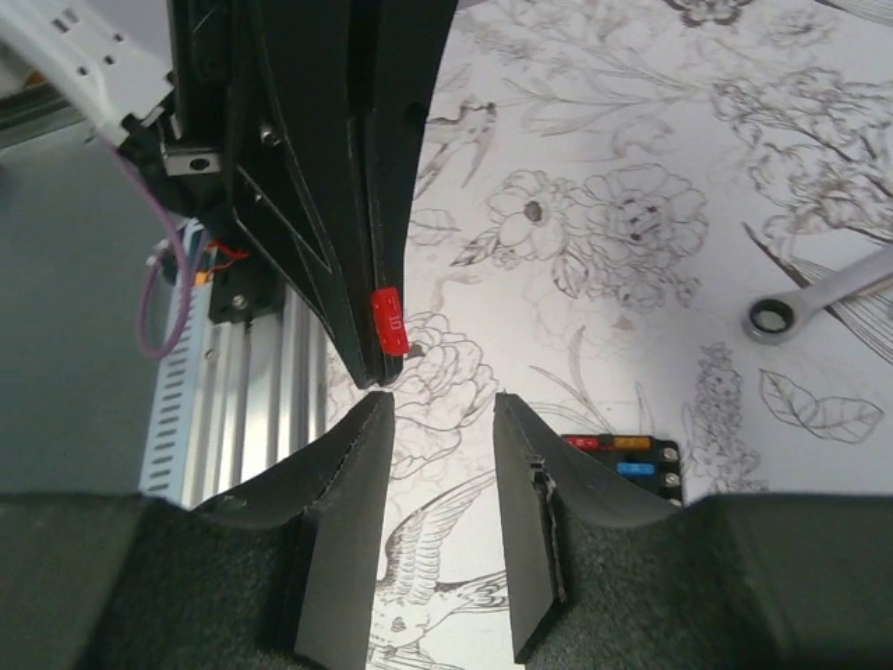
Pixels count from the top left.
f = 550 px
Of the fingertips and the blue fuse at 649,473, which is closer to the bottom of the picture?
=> the blue fuse at 649,473
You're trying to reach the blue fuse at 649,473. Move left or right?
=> right
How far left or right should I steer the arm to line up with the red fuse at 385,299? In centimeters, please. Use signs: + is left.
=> +1.4
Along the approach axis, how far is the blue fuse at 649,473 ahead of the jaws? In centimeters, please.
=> 5.7
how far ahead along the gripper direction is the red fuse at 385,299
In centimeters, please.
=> 3.1
